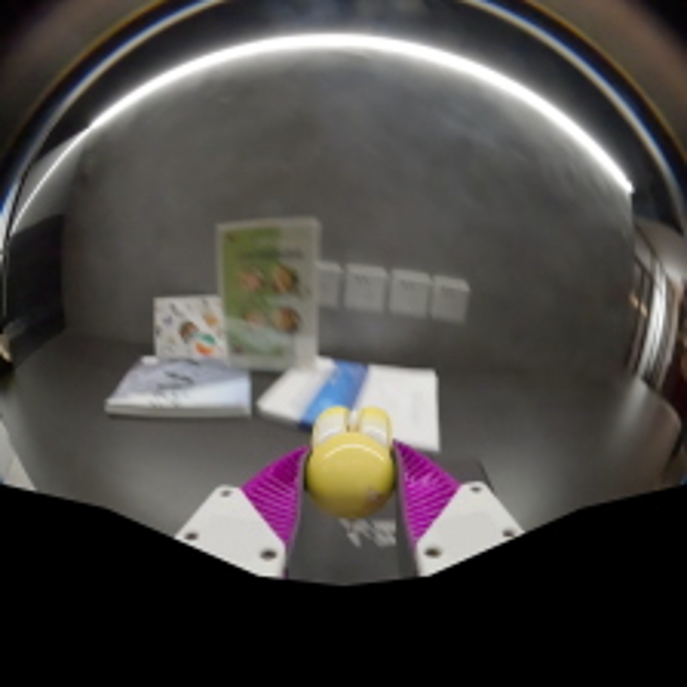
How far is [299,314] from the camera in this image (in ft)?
1.769

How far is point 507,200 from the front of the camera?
51.9 centimetres

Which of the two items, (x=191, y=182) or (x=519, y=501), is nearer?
(x=519, y=501)

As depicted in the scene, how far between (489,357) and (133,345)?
3.375 ft

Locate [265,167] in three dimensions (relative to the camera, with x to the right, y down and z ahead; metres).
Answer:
(-0.181, -0.403, 0.499)

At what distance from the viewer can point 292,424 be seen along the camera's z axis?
1.379ft

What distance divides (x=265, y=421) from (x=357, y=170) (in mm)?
547

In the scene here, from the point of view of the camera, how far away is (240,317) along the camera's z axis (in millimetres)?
543

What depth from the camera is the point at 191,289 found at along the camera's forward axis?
1.948ft

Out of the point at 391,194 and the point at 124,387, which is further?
the point at 391,194

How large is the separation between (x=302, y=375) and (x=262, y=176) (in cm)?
46.0

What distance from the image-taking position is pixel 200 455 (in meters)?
0.322

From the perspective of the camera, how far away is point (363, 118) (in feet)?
1.502

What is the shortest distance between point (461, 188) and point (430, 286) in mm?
261

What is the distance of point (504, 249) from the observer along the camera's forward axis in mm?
563

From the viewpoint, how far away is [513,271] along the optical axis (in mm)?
581

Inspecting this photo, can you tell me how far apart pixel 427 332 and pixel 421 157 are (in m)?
0.430

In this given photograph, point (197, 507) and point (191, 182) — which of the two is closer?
point (197, 507)

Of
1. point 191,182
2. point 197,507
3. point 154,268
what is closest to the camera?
point 197,507

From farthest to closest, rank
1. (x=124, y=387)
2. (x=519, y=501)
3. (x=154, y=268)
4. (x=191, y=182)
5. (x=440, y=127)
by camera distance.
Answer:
(x=154, y=268)
(x=191, y=182)
(x=440, y=127)
(x=124, y=387)
(x=519, y=501)

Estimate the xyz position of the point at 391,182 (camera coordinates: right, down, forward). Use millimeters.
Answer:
(105, -358, 517)

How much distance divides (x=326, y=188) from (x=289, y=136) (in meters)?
0.170

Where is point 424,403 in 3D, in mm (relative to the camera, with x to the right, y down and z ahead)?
(151, 113, 478)
